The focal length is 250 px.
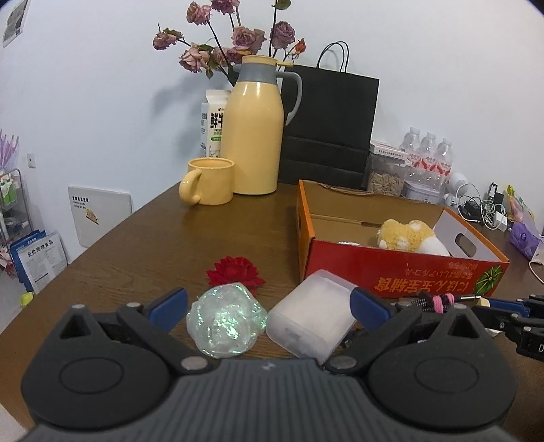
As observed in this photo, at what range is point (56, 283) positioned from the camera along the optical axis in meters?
0.229

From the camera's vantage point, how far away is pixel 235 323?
172mm

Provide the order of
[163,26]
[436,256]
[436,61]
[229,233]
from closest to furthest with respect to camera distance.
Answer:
[436,256] < [229,233] < [436,61] < [163,26]

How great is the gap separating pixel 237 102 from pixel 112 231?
0.349m

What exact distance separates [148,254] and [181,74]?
2.184 feet

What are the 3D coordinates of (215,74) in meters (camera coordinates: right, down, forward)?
(-0.173, -0.479, 0.682)

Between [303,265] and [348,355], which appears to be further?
[303,265]

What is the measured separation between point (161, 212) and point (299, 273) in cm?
28.0

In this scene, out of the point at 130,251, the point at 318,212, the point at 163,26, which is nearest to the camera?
the point at 130,251

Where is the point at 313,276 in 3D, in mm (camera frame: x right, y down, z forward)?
(44, 50, 248)

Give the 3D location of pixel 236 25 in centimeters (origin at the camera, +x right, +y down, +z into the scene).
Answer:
(-10.2, -62.1, 59.7)

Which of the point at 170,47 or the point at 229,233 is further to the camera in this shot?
the point at 170,47

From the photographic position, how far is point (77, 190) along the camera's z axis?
93.0cm

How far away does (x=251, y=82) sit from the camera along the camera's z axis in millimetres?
474

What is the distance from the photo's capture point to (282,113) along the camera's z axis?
1.716ft

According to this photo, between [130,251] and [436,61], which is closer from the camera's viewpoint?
[130,251]

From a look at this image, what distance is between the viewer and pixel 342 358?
6.2 centimetres

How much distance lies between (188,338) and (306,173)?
0.545 m

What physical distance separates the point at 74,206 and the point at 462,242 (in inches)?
56.98

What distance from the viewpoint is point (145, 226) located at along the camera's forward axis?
0.386 metres

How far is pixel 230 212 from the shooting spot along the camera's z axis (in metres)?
0.469

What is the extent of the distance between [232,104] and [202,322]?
0.456 metres

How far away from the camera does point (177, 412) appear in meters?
0.040
